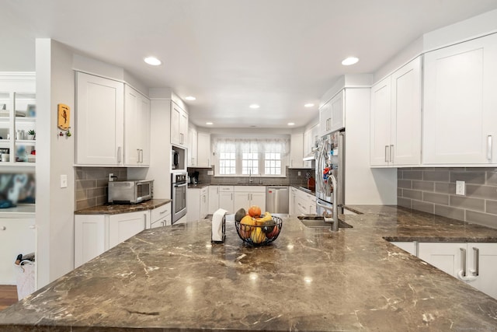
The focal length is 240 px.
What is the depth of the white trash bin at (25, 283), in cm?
225.6
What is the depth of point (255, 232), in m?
1.234
